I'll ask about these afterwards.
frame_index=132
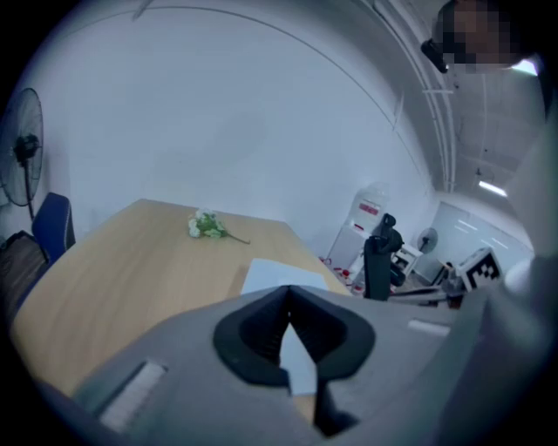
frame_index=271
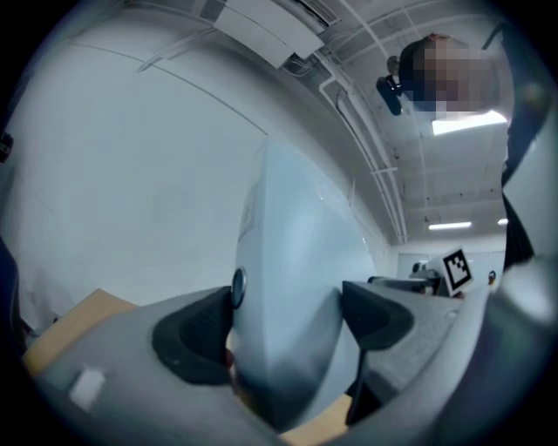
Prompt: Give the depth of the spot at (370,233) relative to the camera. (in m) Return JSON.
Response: {"answer_m": 2.588}

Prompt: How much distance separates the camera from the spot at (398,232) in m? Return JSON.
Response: {"answer_m": 3.386}

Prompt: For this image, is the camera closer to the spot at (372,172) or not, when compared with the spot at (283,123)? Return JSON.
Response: {"answer": false}

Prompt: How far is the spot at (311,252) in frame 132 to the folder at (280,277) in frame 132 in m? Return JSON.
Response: {"answer_m": 0.374}

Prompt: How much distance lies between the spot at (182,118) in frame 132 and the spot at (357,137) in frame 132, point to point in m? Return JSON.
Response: {"answer_m": 1.397}

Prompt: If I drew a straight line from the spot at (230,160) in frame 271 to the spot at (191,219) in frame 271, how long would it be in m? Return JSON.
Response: {"answer_m": 0.487}

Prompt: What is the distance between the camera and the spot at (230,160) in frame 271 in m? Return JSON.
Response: {"answer_m": 0.858}

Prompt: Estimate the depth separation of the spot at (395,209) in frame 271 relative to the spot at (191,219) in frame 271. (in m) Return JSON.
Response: {"answer_m": 1.879}

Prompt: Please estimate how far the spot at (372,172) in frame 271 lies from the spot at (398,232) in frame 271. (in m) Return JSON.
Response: {"answer_m": 2.826}

